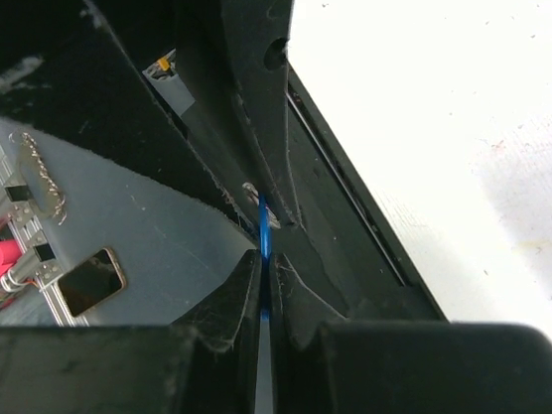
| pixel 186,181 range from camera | 11 cm |
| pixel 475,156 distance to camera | 37 cm |
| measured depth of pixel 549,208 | 35 cm |
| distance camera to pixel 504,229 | 37 cm |
